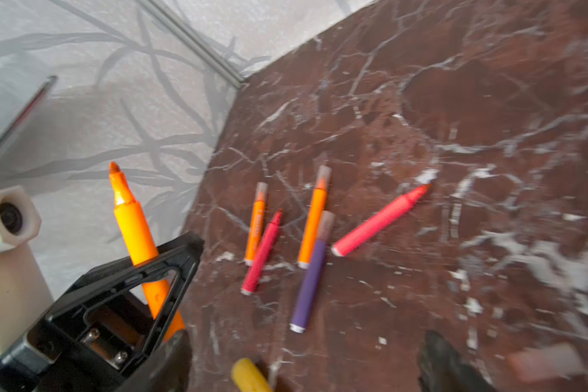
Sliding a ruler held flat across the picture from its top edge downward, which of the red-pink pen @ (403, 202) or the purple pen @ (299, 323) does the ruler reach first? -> The red-pink pen.
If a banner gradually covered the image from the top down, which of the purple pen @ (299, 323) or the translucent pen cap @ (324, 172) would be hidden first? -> The translucent pen cap.
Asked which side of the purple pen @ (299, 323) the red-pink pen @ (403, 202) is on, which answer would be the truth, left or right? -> Right.
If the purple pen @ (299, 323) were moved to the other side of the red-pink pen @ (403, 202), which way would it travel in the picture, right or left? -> Right.
